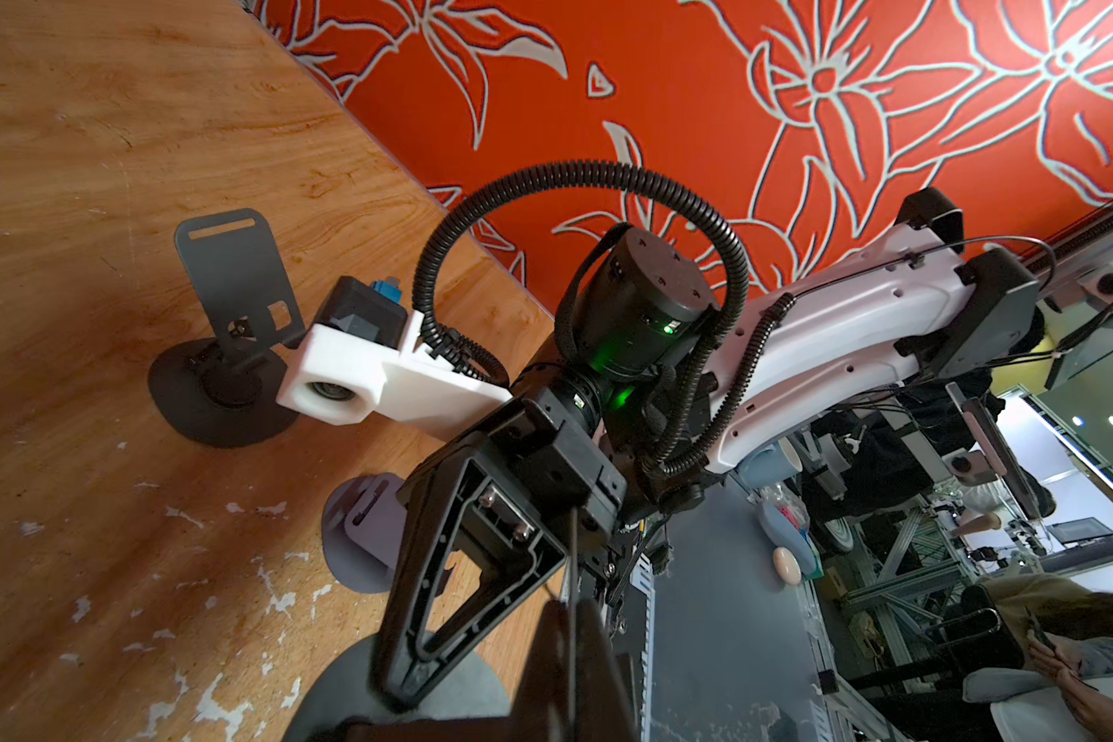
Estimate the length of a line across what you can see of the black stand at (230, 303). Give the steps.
Real size ~ 14.3 cm
Opposite edges: (217, 446), (240, 210)
Apparent size = sqrt((240 - 217)**2 + (446 - 210)**2) = 237 px
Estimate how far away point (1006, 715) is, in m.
1.036
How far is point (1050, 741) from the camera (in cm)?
95.7
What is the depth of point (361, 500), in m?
0.311
